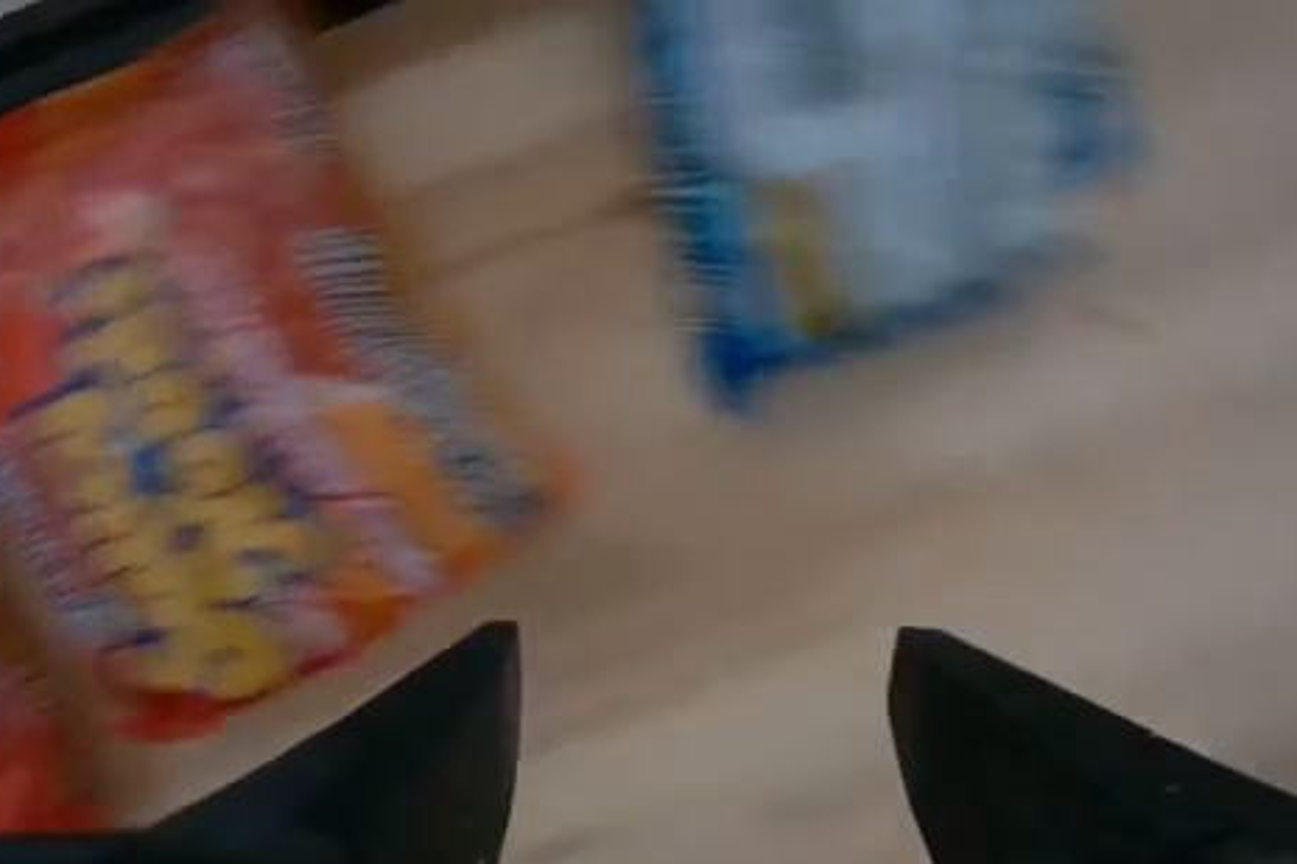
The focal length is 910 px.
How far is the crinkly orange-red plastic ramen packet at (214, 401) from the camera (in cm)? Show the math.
Actual size ≈ 12.6 cm
Edge pixels: (28, 107), (366, 641)
Apparent size = √((366 - 28)² + (641 - 107)²) = 632 px
Depth = focal length × actual size / apparent size = 910 × 12.6 / 632 = 18.1 cm
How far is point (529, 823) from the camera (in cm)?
21.3
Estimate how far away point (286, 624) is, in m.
0.180
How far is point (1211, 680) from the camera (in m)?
0.212
